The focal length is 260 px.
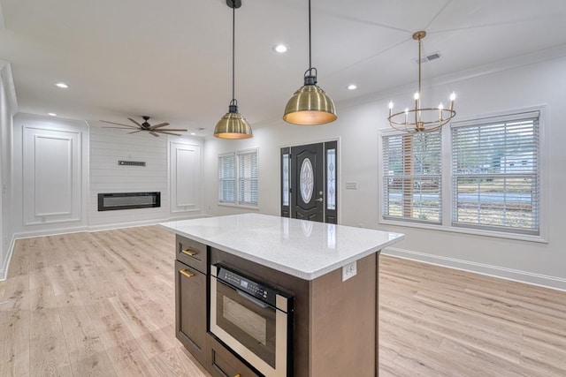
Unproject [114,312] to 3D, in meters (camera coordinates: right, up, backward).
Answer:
(-1.67, -1.24, -2.60)

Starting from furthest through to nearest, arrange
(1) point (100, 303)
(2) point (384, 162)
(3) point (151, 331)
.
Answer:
(2) point (384, 162) > (1) point (100, 303) > (3) point (151, 331)

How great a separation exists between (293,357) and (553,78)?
4.17m

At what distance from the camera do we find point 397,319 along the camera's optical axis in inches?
96.2

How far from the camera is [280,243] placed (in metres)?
1.55

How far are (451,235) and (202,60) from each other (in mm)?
4151

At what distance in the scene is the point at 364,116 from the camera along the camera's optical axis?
183 inches

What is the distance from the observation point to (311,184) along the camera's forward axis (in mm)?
5438

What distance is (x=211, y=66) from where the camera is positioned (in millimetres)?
3453

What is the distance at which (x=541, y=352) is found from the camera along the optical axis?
77.0 inches

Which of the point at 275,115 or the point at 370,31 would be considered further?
the point at 275,115

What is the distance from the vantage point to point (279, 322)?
47.3 inches

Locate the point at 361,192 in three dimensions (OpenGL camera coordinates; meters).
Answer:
(1.40, -0.08, -4.68)

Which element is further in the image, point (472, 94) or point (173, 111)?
point (173, 111)

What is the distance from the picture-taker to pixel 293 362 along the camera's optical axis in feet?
3.94

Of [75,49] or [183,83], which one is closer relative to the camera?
[75,49]

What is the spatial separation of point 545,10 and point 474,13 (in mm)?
612

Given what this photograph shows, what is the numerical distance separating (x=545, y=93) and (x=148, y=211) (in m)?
8.49

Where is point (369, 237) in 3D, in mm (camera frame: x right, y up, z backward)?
(548, -309, -1666)

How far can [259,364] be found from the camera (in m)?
1.33

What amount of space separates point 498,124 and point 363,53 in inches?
79.9

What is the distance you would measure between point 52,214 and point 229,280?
22.7 ft

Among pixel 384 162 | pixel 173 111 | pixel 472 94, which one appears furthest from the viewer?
pixel 173 111
